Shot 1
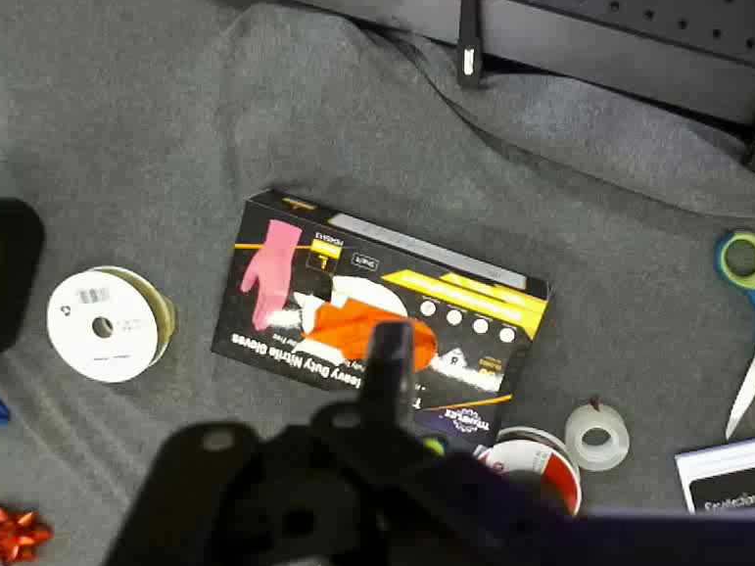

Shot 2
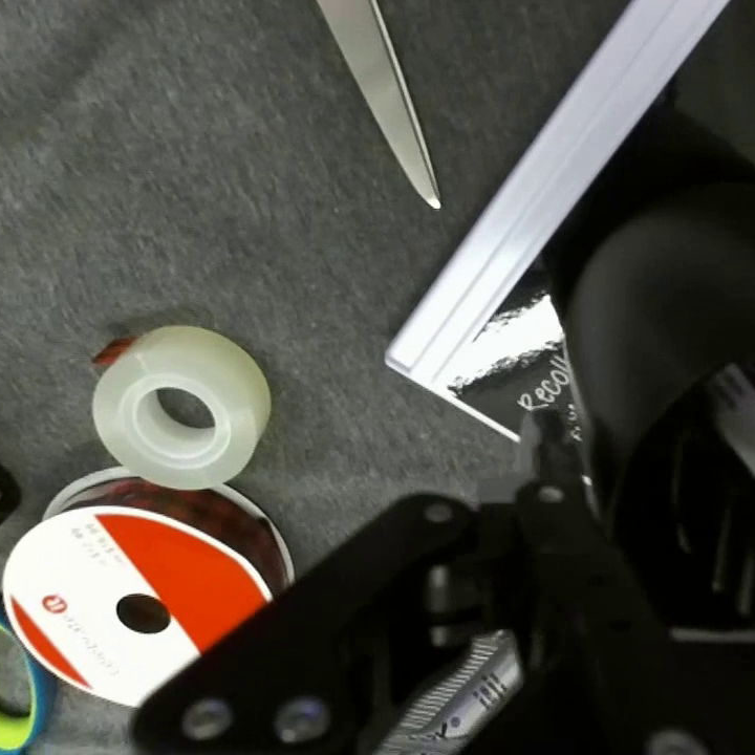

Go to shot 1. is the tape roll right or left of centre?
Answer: right
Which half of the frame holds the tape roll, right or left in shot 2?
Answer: left
